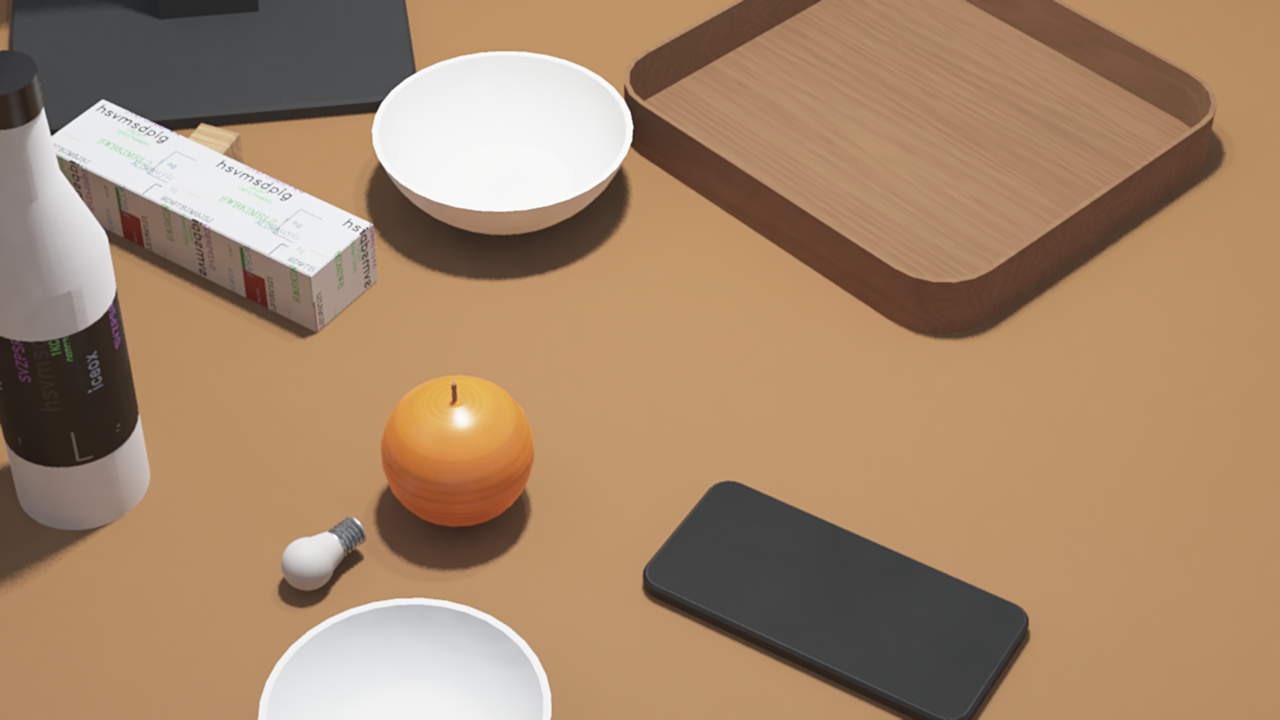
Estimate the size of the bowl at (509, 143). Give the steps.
Actual span ≈ 13.0 cm
Edges: (373, 143), (629, 143)
Span in the image = 629 - 373 = 256 px
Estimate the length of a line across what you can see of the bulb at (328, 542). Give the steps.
Actual span ≈ 4.1 cm
Edges: (288, 582), (353, 518)
Span in the image = √((353 - 288)² + (582 - 518)²) = 91 px
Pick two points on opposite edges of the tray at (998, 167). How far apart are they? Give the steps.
Actual span ≈ 28.7 cm
Edges: (657, 167), (1202, 167)
Span in the image = 1202 - 657 = 545 px
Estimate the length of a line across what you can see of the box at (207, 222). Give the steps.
Actual span ≈ 5.9 cm
Edges: (186, 267), (236, 161)
Span in the image = √((236 - 186)² + (267 - 161)²) = 117 px
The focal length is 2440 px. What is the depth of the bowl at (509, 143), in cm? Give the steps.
Depth = focal length × actual span / span in the image = 2440 × 13.0 / 256 = 123.9 cm
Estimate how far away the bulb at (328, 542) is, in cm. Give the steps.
Depth = focal length × actual span / span in the image = 2440 × 4.1 / 91 = 109.9 cm
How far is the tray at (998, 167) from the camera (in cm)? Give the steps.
Depth = focal length × actual span / span in the image = 2440 × 28.7 / 545 = 128.5 cm
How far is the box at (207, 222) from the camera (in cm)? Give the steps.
Depth = focal length × actual span / span in the image = 2440 × 5.9 / 117 = 123.0 cm
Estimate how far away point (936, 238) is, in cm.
124.6
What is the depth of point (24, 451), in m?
1.068
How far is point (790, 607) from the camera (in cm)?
105.6
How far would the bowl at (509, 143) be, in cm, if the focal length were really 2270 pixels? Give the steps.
Depth = focal length × actual span / span in the image = 2270 × 13.0 / 256 = 115.3 cm
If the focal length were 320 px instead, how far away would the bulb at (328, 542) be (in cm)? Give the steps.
Depth = focal length × actual span / span in the image = 320 × 4.1 / 91 = 14.4 cm
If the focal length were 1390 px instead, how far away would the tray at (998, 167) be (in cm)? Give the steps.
Depth = focal length × actual span / span in the image = 1390 × 28.7 / 545 = 73.2 cm
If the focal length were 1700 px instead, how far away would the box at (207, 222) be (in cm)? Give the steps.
Depth = focal length × actual span / span in the image = 1700 × 5.9 / 117 = 85.7 cm
